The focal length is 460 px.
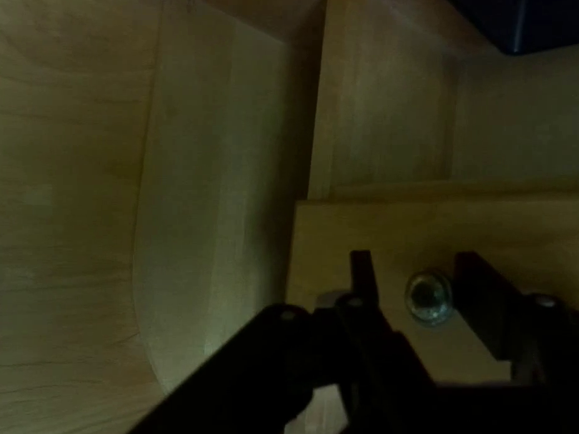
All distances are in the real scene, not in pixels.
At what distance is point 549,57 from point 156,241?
0.30m

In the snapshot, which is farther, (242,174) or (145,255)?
(242,174)

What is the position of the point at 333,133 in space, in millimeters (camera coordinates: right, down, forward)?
(26, -49, 268)

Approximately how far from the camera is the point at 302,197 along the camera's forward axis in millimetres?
387

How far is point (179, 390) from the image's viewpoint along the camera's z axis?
0.10 m

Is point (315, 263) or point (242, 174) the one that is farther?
point (242, 174)

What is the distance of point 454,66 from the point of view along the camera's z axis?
0.35 meters

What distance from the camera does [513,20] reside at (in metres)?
0.26

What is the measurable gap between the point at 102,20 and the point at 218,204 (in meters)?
0.14

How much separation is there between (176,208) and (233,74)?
109mm

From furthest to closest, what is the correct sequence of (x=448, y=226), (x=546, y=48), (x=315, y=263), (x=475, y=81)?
(x=475, y=81) > (x=546, y=48) > (x=315, y=263) > (x=448, y=226)

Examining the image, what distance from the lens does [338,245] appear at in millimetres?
223

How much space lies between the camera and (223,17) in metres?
0.34

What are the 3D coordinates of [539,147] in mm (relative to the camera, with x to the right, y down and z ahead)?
(174, -49, 304)

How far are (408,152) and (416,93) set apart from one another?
4.4 centimetres

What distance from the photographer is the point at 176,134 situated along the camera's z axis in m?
0.32

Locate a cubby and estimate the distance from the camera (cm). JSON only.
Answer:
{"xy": [558, 120], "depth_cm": 29.7}

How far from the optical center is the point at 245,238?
0.35 m

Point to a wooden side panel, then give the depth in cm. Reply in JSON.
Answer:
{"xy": [45, 245], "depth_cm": 27.7}
